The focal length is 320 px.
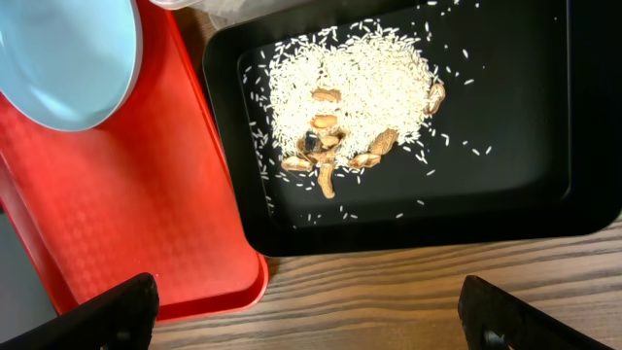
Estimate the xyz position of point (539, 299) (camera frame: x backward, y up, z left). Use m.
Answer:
(-0.265, -0.107, -0.197)

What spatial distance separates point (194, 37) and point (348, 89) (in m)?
0.147

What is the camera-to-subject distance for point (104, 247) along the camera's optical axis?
366mm

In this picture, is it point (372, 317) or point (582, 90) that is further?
point (372, 317)

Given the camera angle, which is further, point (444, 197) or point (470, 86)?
point (444, 197)

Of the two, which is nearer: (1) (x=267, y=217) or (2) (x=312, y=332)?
(1) (x=267, y=217)

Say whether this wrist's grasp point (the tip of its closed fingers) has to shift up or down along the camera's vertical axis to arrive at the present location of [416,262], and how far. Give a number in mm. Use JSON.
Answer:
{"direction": "down", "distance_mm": 45}

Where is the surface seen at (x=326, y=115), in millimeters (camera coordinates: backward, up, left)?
(-263, 49, -15)

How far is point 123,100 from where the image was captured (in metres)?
0.301

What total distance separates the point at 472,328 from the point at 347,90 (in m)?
0.202

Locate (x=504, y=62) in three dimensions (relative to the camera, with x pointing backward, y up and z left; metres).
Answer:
(-0.228, 0.081, -0.144)

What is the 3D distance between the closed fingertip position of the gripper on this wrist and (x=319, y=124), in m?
0.188

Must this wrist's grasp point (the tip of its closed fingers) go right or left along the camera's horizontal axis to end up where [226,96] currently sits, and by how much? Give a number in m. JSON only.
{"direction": "left", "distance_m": 0.068}

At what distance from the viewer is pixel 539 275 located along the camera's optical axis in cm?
26.0

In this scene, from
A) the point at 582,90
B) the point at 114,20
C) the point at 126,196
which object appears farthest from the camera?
the point at 126,196

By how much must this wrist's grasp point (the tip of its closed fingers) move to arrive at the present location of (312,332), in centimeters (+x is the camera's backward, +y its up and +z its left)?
(-23.2, -13.0, -0.5)

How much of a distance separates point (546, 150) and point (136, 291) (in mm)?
276

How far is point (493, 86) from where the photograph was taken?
233 millimetres

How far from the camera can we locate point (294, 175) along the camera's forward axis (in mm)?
287

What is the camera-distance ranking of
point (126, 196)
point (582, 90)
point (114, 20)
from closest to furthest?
point (582, 90) < point (114, 20) < point (126, 196)

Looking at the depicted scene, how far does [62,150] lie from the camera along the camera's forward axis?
0.344 metres

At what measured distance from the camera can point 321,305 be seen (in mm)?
317

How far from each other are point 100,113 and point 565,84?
0.402 m

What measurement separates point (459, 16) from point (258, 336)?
1.172ft

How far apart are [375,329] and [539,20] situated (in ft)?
0.953

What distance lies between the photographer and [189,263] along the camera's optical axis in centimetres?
34.3

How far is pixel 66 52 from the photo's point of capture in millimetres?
310
